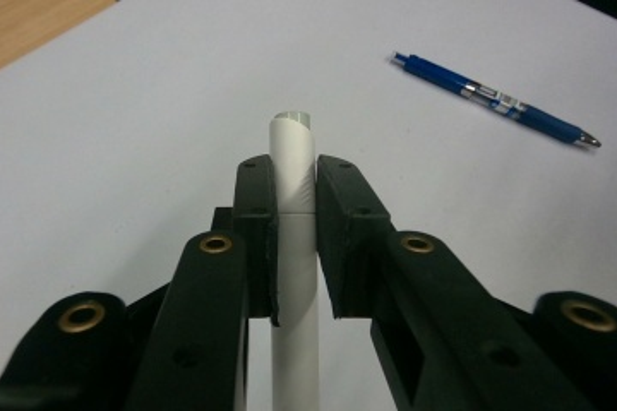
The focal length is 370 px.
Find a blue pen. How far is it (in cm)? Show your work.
Pixel: (496, 100)
Endpoints: (394, 56), (598, 146)
Span in pixels = sqrt((598 - 394)^2 + (146 - 56)^2) = 223 px
Physical span ≈ 14.7 cm
Distance = focal length * physical span / span in pixels = 370 * 14.7 / 223 = 24.4 cm
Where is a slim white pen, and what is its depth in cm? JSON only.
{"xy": [293, 249], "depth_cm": 9.7}
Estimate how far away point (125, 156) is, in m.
0.21
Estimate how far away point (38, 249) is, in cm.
18.2
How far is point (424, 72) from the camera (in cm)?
25.9
